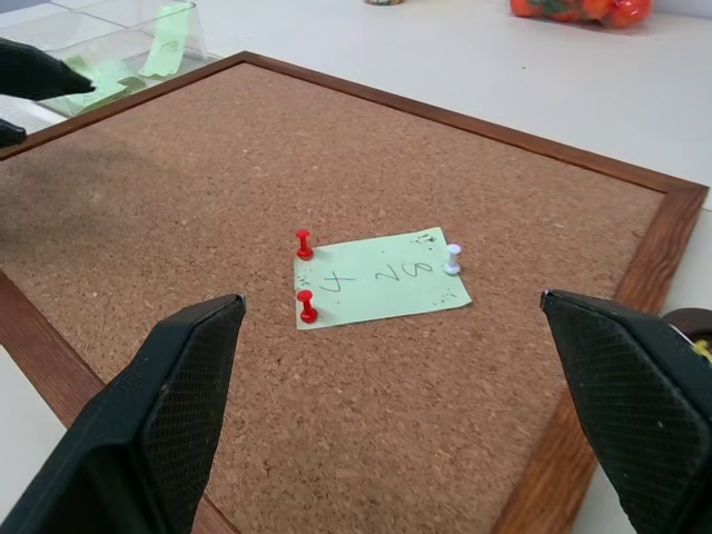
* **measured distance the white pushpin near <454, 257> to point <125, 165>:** 0.219 m
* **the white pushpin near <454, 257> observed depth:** 0.197 m
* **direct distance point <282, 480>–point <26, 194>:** 0.241 m
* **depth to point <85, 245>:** 0.226 m
